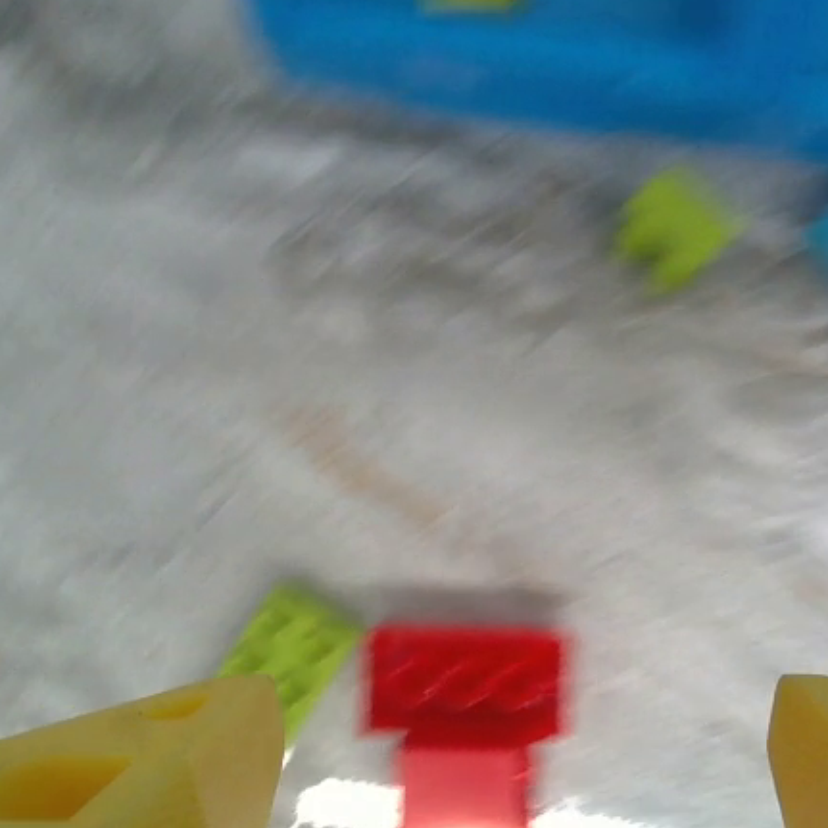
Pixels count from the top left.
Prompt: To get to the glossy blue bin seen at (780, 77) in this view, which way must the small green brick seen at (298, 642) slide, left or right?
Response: Right.

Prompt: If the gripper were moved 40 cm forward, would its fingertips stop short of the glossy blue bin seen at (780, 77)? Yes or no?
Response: No.

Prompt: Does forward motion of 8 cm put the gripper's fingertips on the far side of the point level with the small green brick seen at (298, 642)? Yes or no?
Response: No.

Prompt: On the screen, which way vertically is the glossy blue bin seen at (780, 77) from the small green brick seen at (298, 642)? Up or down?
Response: Up.

